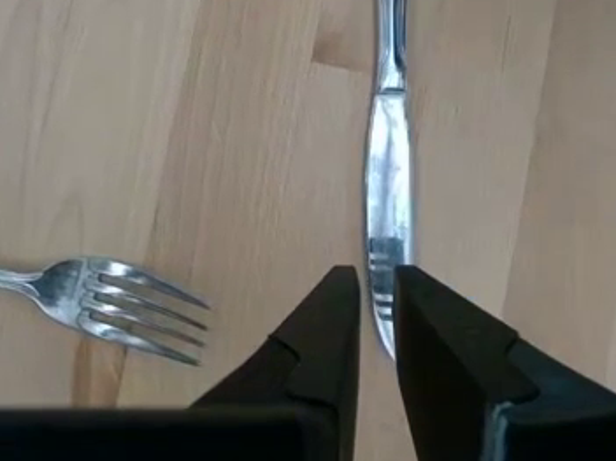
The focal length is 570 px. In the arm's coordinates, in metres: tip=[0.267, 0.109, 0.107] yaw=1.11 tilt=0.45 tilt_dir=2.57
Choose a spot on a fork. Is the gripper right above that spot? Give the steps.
Fork: pixel (25, 284)
Going straight down, the gripper lands at: (333, 277)
Error right in the image ≈ -0.114 m
Error up in the image ≈ -0.003 m
Image right, in the arm's axes = (cos(yaw), sin(yaw)) = (cos(1.11), sin(1.11)) = (0.445, 0.896)
Image up, in the arm's axes = (-sin(yaw), cos(yaw)) = (-0.896, 0.445)
Move = error right × image right + error up × image up = -0.114 × (0.445, 0.896) + (-0.003) × (-0.896, 0.445) = (-0.048, -0.103) m
New position = tip + move = (0.267, 0.109) + (-0.048, -0.103) = (0.219, 0.006) m
Distance to move = √((-0.048)² + (-0.103)²) = 0.114 m
Lined up (within 0.02 m)? 0.114 ≥ 0.02, so no
